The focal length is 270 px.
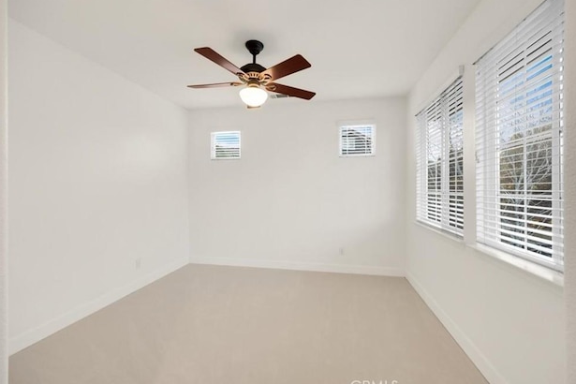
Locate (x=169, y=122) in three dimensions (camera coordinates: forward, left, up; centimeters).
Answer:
(411, 182, 107)

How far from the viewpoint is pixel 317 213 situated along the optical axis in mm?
4199

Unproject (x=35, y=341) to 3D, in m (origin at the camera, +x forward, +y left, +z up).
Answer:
(2.21, 2.12, -1.25)

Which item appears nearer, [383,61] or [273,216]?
[383,61]

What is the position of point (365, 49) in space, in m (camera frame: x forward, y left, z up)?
(2.55, -0.74, 1.35)

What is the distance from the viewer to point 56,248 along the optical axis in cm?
244

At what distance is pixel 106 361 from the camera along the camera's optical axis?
1.96 metres

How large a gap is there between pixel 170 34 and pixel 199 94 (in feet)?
4.99

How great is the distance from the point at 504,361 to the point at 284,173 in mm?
3282

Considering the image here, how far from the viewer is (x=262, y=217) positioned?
438 centimetres

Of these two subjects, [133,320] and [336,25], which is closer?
[336,25]

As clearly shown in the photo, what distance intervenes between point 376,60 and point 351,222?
2.25 meters

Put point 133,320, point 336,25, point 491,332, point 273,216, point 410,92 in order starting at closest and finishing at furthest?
point 491,332
point 336,25
point 133,320
point 410,92
point 273,216

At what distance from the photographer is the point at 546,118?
135cm

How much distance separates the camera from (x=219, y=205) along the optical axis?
4.54m

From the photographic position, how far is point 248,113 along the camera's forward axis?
4391 mm

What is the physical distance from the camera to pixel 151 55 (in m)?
2.66

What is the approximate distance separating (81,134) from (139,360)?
2.19 metres

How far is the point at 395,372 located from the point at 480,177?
59.6 inches

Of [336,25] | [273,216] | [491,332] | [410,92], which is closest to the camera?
[491,332]

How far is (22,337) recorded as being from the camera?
213 centimetres

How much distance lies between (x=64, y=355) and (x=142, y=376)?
77cm

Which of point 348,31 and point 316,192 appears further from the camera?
point 316,192
